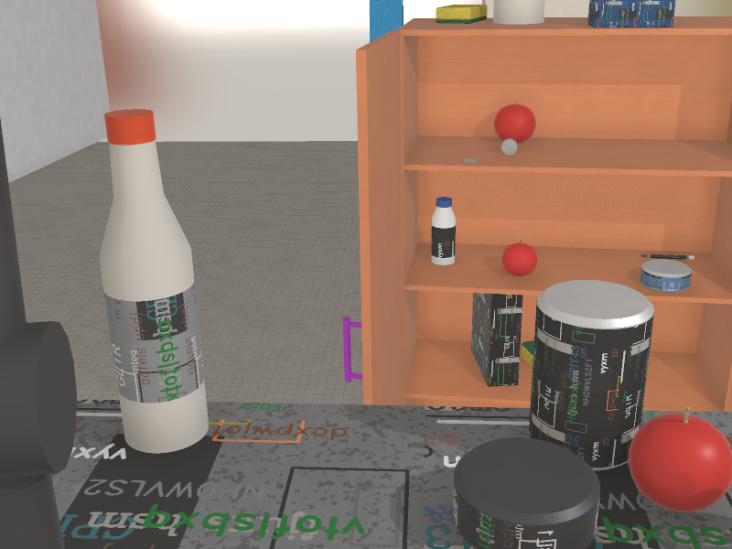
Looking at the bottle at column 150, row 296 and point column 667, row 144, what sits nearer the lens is the bottle at column 150, row 296.
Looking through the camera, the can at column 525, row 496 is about 469 mm away.
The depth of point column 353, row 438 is 592 mm.
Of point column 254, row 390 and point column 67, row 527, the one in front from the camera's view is point column 67, row 527.
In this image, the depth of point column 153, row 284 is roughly 535 mm.
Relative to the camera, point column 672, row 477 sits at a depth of 483 mm.
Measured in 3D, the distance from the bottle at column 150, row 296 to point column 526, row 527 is 272 mm.
